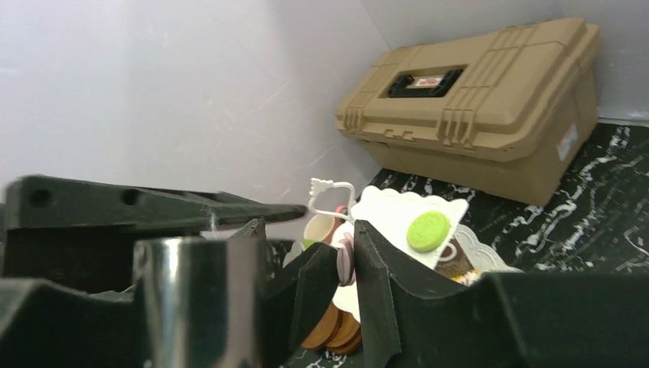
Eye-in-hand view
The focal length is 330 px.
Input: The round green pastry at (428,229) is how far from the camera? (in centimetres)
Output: Its depth is about 32.2cm.
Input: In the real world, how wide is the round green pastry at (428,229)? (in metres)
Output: About 0.044m across.
